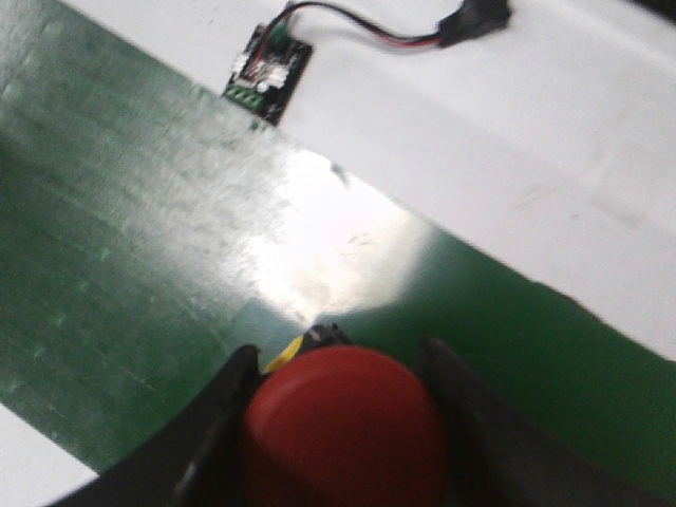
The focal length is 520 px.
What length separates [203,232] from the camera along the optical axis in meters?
0.208

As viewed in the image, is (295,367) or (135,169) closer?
(295,367)

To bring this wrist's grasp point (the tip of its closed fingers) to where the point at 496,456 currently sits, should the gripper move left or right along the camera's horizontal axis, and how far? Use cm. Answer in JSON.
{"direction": "right", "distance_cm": 1.9}

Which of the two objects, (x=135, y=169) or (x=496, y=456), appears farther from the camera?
(x=135, y=169)

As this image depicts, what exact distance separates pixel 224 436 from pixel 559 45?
28.2cm

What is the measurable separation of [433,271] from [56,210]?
153mm

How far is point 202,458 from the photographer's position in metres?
0.072

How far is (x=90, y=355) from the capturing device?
203mm

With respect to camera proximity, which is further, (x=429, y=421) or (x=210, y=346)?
(x=210, y=346)

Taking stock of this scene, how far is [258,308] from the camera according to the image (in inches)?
7.96

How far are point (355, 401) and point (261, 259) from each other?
0.124 m

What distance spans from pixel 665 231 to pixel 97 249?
0.885ft

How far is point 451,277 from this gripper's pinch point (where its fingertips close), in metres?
0.094

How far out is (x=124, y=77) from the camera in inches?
8.61

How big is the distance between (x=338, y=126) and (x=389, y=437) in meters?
0.220

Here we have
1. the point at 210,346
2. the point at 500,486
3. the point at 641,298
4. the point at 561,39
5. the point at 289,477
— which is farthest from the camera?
the point at 561,39

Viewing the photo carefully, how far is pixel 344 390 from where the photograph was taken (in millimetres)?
87

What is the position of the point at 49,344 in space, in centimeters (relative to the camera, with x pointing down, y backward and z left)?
(4.0, -20.5, 11.1)

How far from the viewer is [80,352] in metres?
0.204

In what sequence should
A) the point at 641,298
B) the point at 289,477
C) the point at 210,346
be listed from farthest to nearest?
the point at 641,298, the point at 210,346, the point at 289,477

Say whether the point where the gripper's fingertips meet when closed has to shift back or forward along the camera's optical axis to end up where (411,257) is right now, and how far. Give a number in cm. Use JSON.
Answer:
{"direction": "forward", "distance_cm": 8.4}

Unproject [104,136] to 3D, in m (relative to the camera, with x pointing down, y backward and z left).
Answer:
(-0.043, -0.216, 0.095)

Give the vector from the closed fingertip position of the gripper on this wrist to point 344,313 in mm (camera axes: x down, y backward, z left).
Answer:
(-4, -84, -1)

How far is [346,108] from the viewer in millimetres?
285

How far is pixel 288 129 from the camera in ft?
0.937

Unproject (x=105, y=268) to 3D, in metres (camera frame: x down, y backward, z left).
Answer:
(0.011, -0.208, 0.091)

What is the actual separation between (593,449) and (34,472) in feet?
0.860
